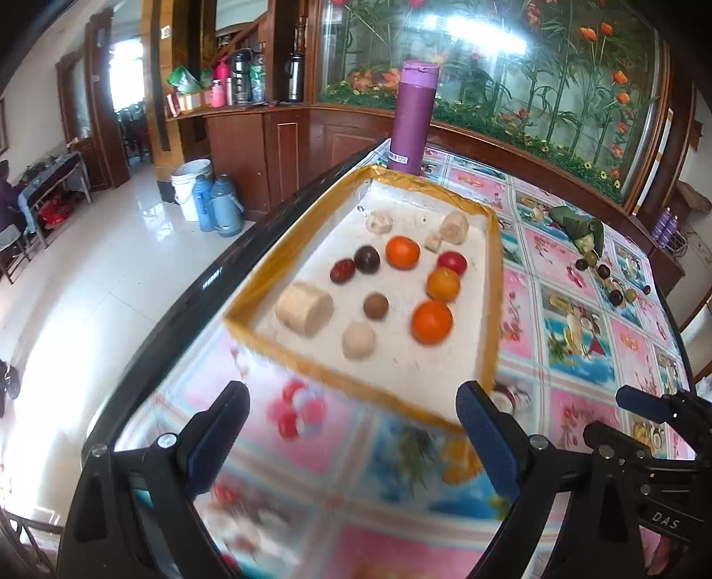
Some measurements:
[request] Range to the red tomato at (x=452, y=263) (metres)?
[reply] 0.255m
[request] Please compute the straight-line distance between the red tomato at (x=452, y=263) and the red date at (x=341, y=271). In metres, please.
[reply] 0.109m
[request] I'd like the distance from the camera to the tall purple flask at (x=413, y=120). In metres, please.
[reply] 0.367m
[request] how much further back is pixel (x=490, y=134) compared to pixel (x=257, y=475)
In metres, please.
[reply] 0.837m
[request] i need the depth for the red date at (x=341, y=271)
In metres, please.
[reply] 0.249m
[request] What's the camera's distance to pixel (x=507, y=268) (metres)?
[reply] 0.298m
